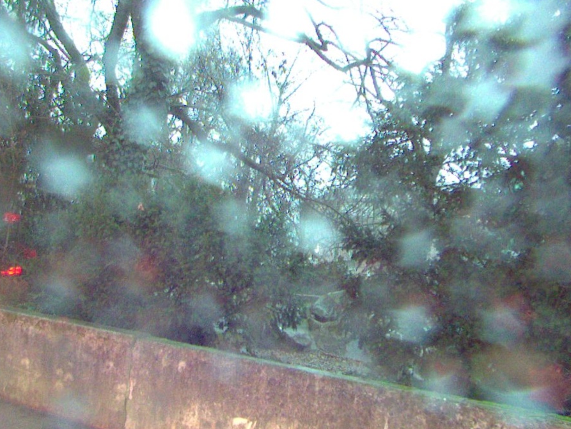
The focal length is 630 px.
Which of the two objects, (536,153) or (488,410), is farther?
(536,153)

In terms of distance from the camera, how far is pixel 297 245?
6263 mm

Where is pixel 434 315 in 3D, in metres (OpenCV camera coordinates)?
(1.31, 0.87, 5.66)

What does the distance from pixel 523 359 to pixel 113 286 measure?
3.95 meters

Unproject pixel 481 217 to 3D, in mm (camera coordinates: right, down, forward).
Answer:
(2007, 47, 6769)

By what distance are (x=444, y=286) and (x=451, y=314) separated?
0.33m

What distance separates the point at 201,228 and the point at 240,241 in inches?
19.6

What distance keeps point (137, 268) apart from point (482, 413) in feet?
11.4

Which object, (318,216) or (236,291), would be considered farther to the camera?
(318,216)

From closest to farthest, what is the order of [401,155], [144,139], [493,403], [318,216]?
[401,155], [493,403], [144,139], [318,216]

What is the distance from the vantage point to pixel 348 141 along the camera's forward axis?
6.16 metres

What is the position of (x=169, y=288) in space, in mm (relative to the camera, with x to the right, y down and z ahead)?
(-1150, 707, 6154)

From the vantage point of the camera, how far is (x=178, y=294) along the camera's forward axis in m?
6.38

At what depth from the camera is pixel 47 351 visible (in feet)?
17.6

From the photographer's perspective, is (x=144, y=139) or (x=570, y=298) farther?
(x=144, y=139)

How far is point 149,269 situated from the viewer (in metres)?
6.21

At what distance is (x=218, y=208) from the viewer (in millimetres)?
6148

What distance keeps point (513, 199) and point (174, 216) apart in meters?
3.08

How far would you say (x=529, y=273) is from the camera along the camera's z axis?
18.6ft

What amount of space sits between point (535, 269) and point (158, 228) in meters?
3.47

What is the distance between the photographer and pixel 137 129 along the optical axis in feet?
25.5

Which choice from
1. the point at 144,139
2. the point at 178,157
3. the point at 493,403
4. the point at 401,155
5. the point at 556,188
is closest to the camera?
the point at 401,155

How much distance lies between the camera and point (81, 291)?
21.1 feet
